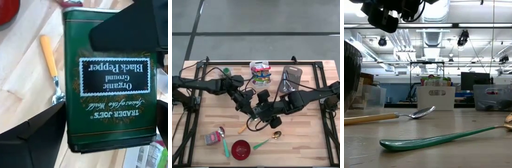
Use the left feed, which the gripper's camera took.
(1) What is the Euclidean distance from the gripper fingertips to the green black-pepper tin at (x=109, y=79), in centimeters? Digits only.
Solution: 3
